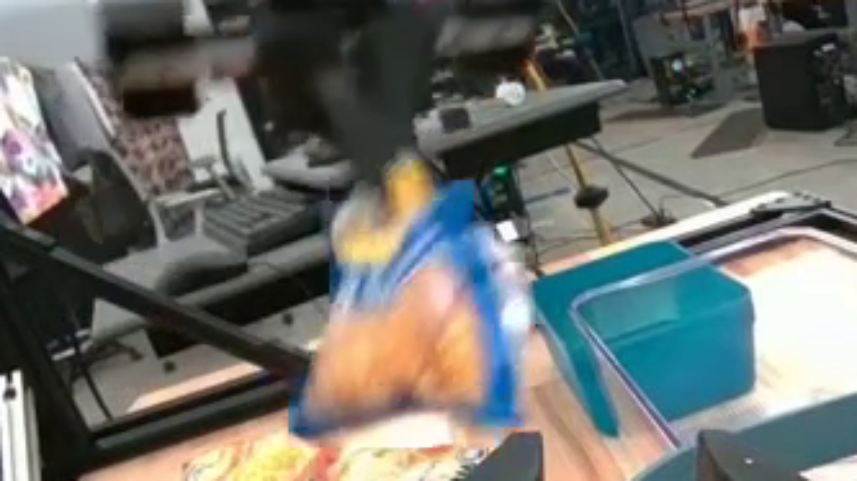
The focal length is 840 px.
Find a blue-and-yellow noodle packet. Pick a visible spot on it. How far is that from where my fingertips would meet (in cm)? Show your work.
Where the fingertips would meet: pixel (630, 462), depth ≈ 10.9 cm
Blue-and-yellow noodle packet: pixel (433, 312), depth ≈ 30.4 cm
Ahead = object depth − fingertip depth = 30.4 − 10.9 = 19.5 cm
Right of the fingertips ≈ -5.3 cm
Down from the fingertips ≈ -2.1 cm
Straight-line distance = √(ahead² + right² + down²) = √(19.5² + (-5.3)² + (-2.1)²) = 20.3 cm
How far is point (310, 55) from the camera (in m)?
0.33
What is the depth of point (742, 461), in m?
0.10
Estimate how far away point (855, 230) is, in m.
0.75
